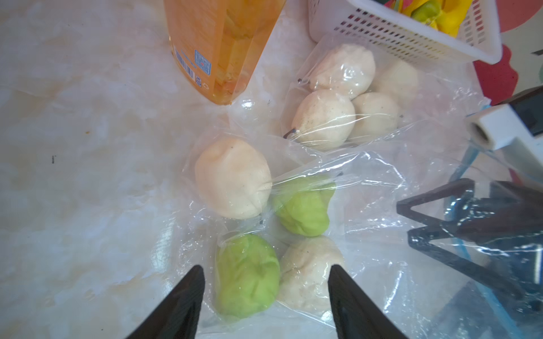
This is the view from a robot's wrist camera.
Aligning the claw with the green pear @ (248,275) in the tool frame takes 17mm left and 71mm down.
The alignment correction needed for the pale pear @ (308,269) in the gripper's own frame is 40mm right and 85mm down.
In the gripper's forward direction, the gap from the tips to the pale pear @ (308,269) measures 64mm.
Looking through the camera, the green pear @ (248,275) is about 169mm away.
